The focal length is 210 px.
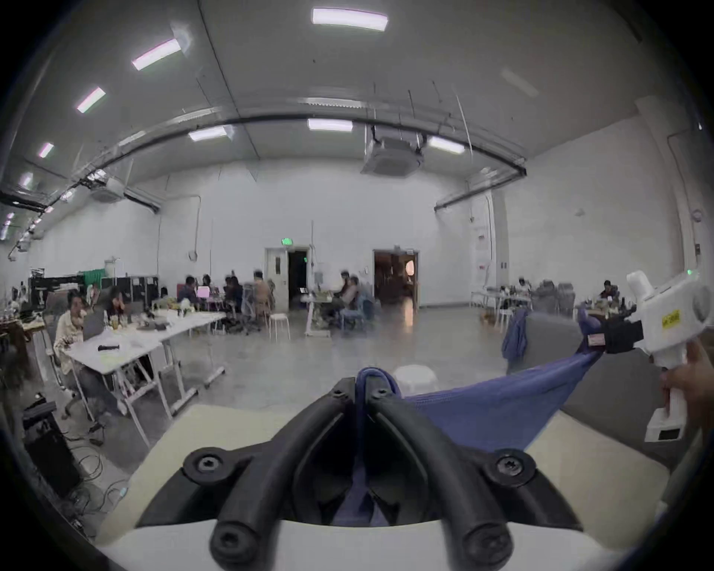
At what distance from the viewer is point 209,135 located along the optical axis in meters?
3.927

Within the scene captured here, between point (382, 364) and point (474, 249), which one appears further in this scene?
point (474, 249)

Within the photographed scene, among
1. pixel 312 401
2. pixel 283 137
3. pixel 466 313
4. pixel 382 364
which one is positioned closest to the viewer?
pixel 312 401

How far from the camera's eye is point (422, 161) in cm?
335.3

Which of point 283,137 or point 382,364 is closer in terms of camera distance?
point 382,364

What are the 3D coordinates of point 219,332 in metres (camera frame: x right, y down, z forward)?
(-2.943, 0.989, 3.830)

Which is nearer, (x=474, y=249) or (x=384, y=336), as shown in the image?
(x=384, y=336)

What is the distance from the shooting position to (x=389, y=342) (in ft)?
12.445

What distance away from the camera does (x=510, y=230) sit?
6.170 metres

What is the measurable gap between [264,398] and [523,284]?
7.243 m

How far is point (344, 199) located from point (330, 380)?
5.907 metres

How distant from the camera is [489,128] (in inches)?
127.36

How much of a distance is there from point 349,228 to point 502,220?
564.2 cm

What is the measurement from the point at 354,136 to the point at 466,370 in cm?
635.1

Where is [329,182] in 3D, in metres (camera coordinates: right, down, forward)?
(-0.935, -3.482, 6.552)

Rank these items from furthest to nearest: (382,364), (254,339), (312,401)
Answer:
(254,339) > (382,364) > (312,401)

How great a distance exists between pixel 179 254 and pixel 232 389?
661.2 cm

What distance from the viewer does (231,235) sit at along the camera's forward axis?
19.895ft

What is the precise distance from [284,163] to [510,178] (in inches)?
269.88

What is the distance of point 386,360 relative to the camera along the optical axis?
298.6cm

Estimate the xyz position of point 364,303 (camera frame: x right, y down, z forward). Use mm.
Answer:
(213, 493, 5973)

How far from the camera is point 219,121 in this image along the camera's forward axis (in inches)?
86.70

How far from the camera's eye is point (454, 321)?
17.583 feet
